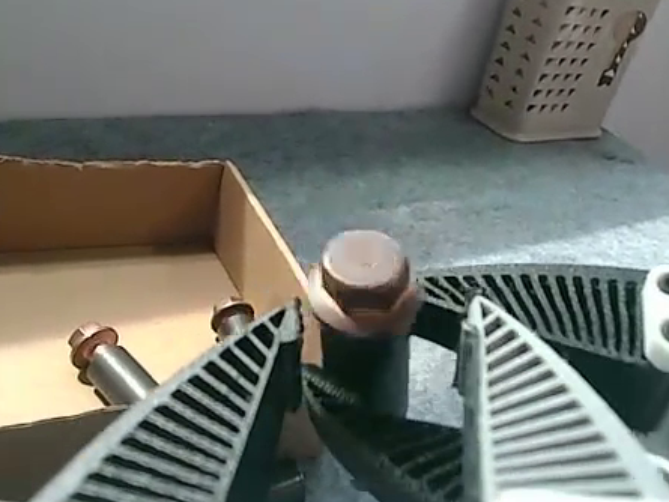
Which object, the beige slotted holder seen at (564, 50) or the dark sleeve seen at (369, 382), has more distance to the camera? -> Looks like the beige slotted holder.
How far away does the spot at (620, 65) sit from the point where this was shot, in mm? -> About 595 millimetres from the camera.
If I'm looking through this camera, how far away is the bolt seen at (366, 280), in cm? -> It's roughly 11.9 centimetres from the lens.
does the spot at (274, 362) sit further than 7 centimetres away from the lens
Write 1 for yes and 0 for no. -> 1
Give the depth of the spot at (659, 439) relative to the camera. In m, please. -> The spot at (659, 439) sits about 0.123 metres away.
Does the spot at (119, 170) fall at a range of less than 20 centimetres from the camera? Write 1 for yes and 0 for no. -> 0
